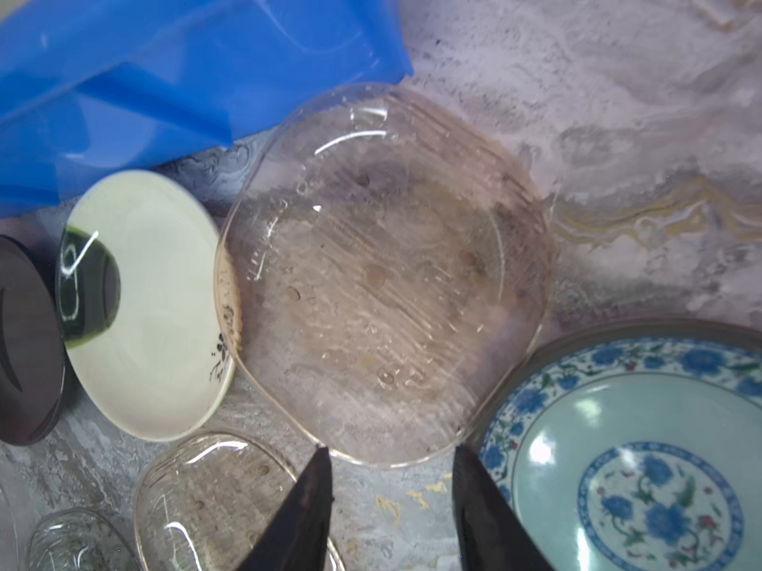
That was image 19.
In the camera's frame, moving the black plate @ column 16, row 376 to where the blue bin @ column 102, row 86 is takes 20.2 centimeters right, 13.1 centimeters up and 15.0 centimeters back.
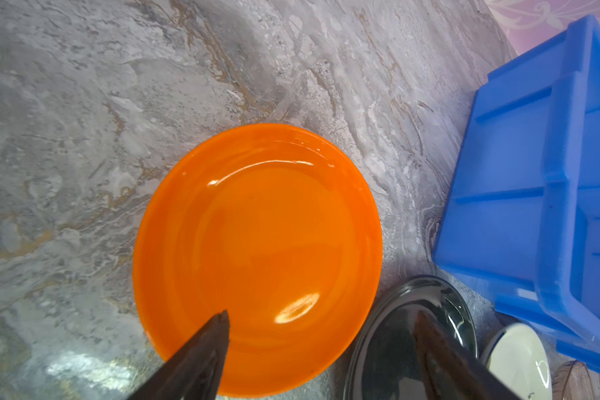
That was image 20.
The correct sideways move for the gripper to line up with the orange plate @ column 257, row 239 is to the left.
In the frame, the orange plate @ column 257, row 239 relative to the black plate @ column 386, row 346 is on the left.
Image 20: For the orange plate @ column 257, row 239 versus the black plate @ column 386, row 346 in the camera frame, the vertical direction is up.
